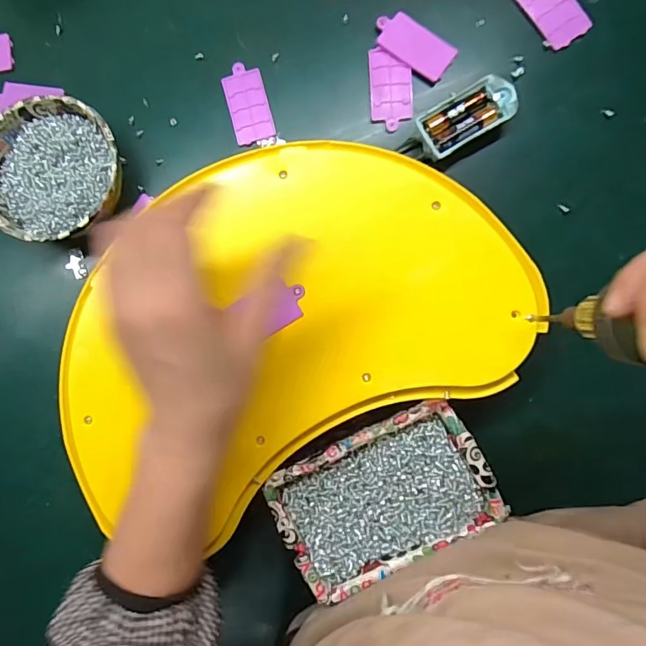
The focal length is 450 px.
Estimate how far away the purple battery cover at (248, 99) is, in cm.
37.9
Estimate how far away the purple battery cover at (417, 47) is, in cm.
36.5
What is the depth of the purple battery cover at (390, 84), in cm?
36.9
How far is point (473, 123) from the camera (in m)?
0.34
